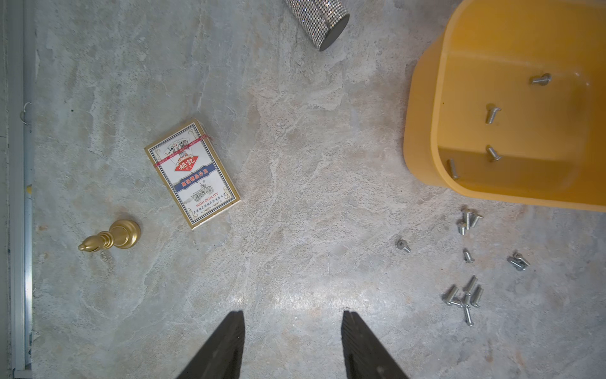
The z-distance from the camera to the glittery silver tube is 19 cm.
From the hand camera's perspective, the glittery silver tube is offset from the gripper centerline by 14 cm up.
In the photo, the glittery silver tube is found to the right of the gripper.
